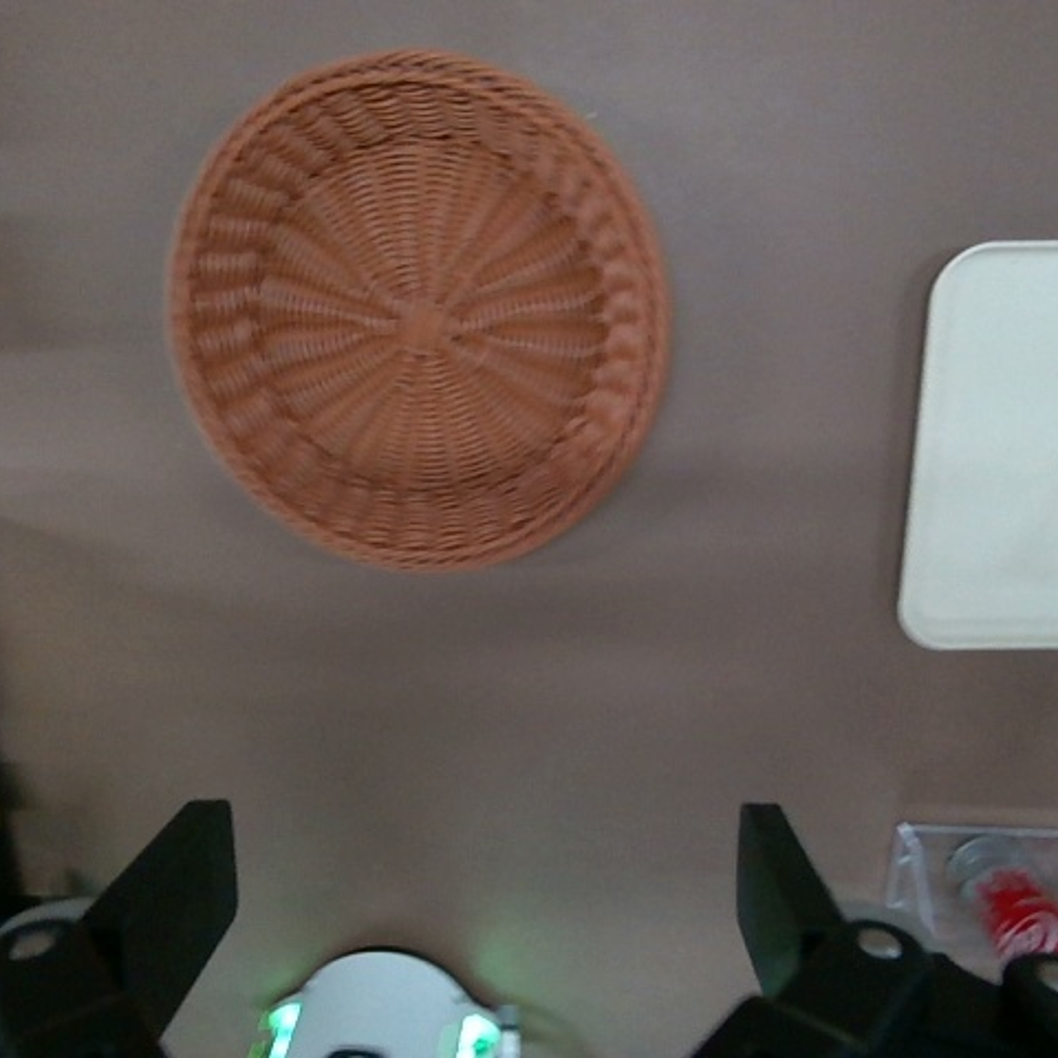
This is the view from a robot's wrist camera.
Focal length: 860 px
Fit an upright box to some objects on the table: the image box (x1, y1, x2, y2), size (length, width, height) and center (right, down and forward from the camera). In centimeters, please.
- round wicker basket: [170, 53, 668, 569]; [28.2, 28.2, 6.1]; [-6.4, -12.1, 52.5] cm

